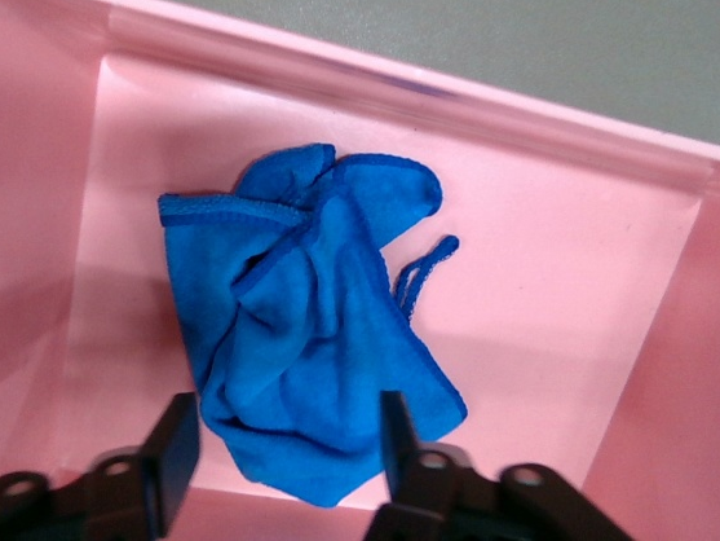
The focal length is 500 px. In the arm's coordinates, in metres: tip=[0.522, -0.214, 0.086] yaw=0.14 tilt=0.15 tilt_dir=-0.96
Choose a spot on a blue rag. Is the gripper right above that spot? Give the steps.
Blue rag: pixel (294, 321)
Spot straight below the gripper: (285, 339)
Offset right in the picture ≈ 0.004 m
Offset up in the picture ≈ 0.008 m
Picture right, in the arm's axes = (cos(yaw), sin(yaw)) = (cos(0.14), sin(0.14)) = (0.990, 0.140)
Picture up, in the arm's axes = (-sin(yaw), cos(yaw)) = (-0.140, 0.990)
Move = offset right × picture right + offset up × picture up = 0.004 × (0.990, 0.140) + 0.008 × (-0.140, 0.990) = (0.003, 0.008) m
Target = tip + move = (0.522, -0.214) + (0.003, 0.008) = (0.525, -0.206) m
Length of the move = √(0.003² + 0.008²) = 0.009 m
Lined up (within 0.02 m)? 0.009 < 0.02, so yes
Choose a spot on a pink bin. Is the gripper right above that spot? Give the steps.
Pink bin: pixel (73, 100)
Spot straight below the gripper: (285, 339)
Offset right in the picture ≈ -0.081 m
Offset up in the picture ≈ 0.100 m
Picture right, in the arm's axes = (cos(yaw), sin(yaw)) = (cos(0.14), sin(0.14)) = (0.990, 0.140)
Picture up, in the arm's axes = (-sin(yaw), cos(yaw)) = (-0.140, 0.990)
Move = offset right × picture right + offset up × picture up = -0.081 × (0.990, 0.140) + 0.100 × (-0.140, 0.990) = (-0.094, 0.088) m
Target = tip + move = (0.522, -0.214) + (-0.094, 0.088) = (0.428, -0.126) m
Length of the move = √((-0.094)² + 0.088²) = 0.129 m
Lined up (within 0.02 m)? 0.129 ≥ 0.02, so no
